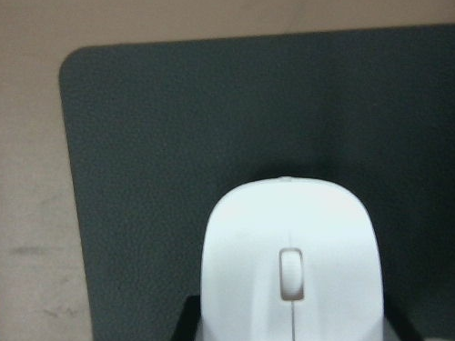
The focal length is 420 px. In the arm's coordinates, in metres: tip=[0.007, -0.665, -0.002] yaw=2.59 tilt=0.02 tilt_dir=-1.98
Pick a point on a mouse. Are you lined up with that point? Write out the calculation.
Mouse: at (292, 306)
Where the gripper would land: (287, 315)
Error right in the picture ~ 0.001 m
Error up in the picture ~ 0.014 m
Picture right, in the arm's axes = (cos(yaw), sin(yaw)) = (cos(2.59), sin(2.59)) = (-0.852, 0.524)
Picture up, in the arm's axes = (-sin(yaw), cos(yaw)) = (-0.524, -0.852)
Move = error right * picture right + error up * picture up = 0.001 * (-0.852, 0.524) + 0.014 * (-0.524, -0.852) = (-0.008, -0.011) m
Target = tip + move = (0.007, -0.665) + (-0.008, -0.011) = (-0.001, -0.676) m
Distance to move = sqrt((-0.008)**2 + (-0.011)**2) = 0.014 m
Lined up (within 0.02 m)? 0.014 < 0.02, so yes
